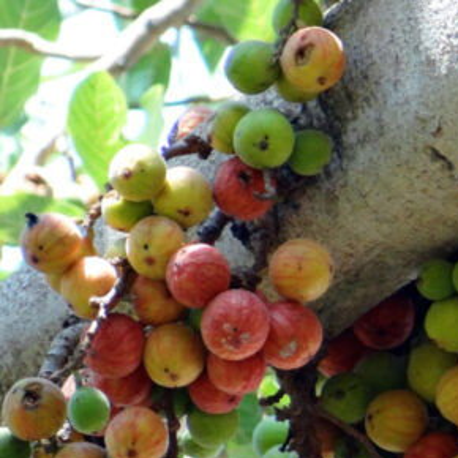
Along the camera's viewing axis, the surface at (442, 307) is 0.886 metres out.
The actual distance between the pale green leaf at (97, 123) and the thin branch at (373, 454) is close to 0.281 metres.
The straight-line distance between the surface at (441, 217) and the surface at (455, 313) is 0.049 metres.
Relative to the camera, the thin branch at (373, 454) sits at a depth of 0.880 metres.
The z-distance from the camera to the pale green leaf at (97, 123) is 1.031 metres.
